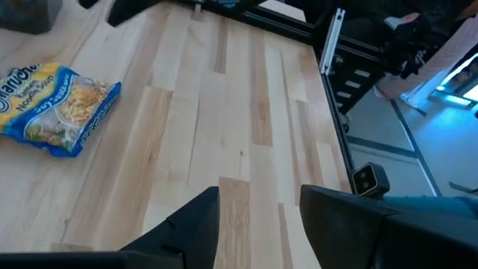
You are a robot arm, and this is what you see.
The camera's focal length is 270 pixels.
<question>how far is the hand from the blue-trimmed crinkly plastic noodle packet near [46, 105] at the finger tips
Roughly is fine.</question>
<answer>0.32 m, roughly.</answer>
